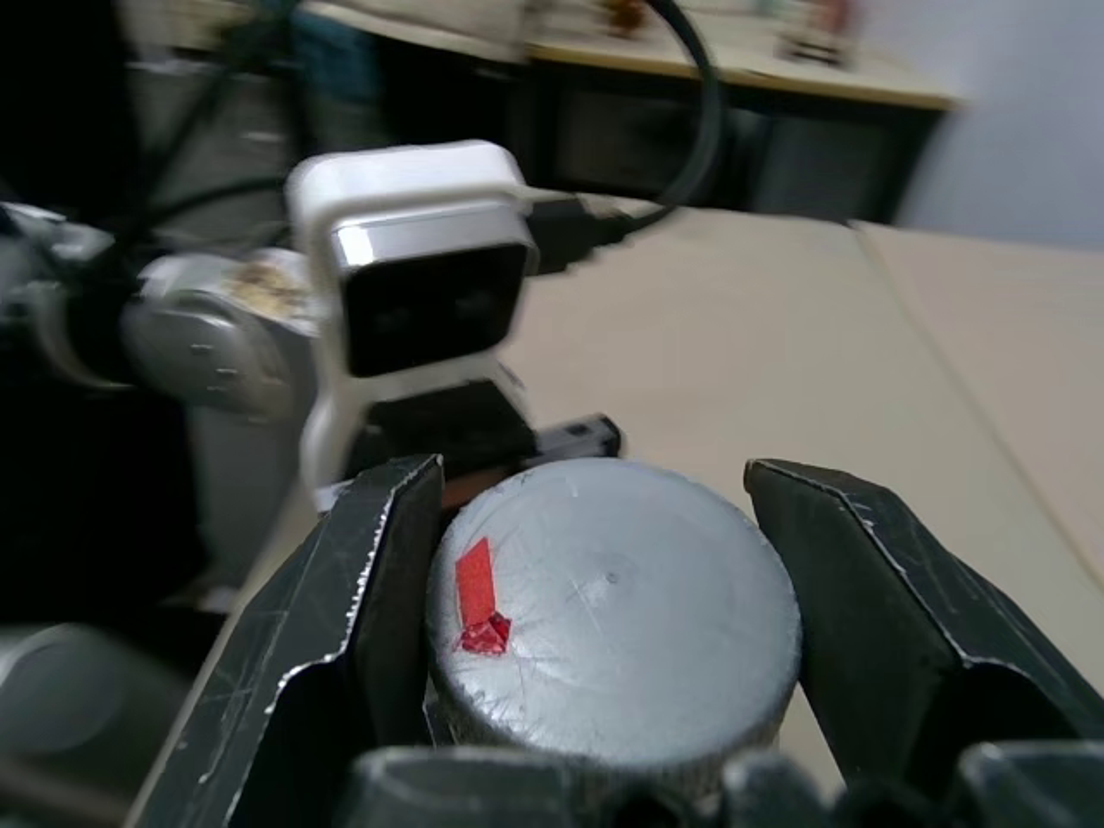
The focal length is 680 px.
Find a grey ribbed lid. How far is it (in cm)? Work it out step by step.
Pixel: (613, 604)
Endpoints: (432, 576), (800, 661)
Span in the image = √((800 - 432)² + (661 - 576)²) = 378 px
Real span ≈ 4.3 cm
Depth = focal length × real span / span in the image = 680 × 4.3 / 378 = 7.7 cm
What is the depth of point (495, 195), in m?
0.134
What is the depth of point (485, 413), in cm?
17.8
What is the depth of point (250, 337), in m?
0.237
